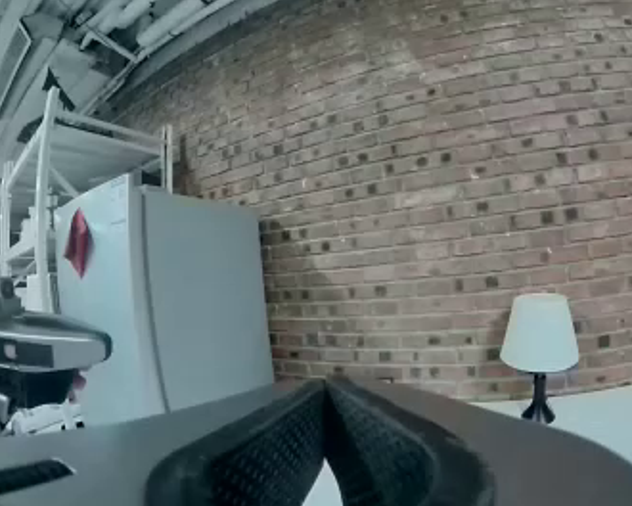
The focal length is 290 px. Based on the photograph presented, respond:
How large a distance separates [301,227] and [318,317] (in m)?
0.345

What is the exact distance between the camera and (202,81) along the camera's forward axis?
1.327m

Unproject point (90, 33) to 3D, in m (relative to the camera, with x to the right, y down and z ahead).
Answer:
(-1.230, -1.142, 1.078)

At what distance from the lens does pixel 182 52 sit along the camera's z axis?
4.613 feet

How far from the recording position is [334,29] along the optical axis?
99.3 cm

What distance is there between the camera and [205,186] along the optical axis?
1313 mm

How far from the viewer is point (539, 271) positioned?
74.2 centimetres

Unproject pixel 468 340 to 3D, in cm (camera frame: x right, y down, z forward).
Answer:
(48.4, 28.6, 84.6)

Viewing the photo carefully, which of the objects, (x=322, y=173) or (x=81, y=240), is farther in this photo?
(x=322, y=173)

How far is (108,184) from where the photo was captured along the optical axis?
623 mm

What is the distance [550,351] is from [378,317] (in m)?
0.539

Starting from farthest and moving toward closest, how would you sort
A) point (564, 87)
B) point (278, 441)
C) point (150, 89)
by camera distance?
point (150, 89) → point (564, 87) → point (278, 441)

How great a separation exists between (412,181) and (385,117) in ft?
0.815

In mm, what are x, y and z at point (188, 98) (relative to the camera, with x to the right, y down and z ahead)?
(-697, -821, 1373)

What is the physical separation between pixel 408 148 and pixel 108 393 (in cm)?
118.6

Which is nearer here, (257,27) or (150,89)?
(257,27)

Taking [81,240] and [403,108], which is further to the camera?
[403,108]

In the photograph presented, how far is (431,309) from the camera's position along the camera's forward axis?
0.894m

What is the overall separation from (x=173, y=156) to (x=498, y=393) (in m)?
1.785

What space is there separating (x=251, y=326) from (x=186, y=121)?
111.4 cm

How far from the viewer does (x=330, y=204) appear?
1037 millimetres

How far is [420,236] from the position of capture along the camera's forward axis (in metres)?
0.902

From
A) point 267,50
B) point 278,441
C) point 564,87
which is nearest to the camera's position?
point 278,441
